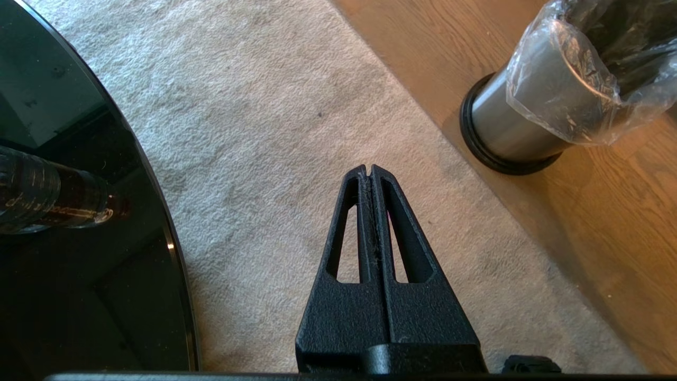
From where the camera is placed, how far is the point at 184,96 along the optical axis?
740mm

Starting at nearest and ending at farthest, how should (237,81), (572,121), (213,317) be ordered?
(572,121) → (213,317) → (237,81)

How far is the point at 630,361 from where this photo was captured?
0.658m

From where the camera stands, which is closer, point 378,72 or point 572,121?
point 572,121

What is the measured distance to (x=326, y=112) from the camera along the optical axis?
73.9 cm

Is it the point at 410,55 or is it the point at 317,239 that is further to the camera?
the point at 410,55

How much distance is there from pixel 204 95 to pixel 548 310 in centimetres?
82.8

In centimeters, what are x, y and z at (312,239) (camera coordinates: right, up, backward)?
(-5.2, -8.3, -68.7)

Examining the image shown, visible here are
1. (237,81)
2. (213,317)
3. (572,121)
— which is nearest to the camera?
(572,121)

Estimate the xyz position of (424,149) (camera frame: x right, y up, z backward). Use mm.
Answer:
(182, 101, -728)

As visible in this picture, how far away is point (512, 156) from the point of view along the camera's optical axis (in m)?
0.678

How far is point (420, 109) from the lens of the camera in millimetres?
745

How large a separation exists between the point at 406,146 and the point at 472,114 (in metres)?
0.150

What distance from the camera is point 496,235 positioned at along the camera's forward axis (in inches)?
27.38

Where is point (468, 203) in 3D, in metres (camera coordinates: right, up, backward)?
(0.266, -0.013, -0.707)

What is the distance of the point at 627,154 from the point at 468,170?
0.350 metres

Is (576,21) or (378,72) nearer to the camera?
(576,21)

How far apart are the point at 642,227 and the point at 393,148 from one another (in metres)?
0.537

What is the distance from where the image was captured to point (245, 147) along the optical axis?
720 millimetres

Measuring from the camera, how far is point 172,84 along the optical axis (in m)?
0.745

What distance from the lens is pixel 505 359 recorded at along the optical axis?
651 mm

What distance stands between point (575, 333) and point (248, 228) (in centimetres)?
66.8

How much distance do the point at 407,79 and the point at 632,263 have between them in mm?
595
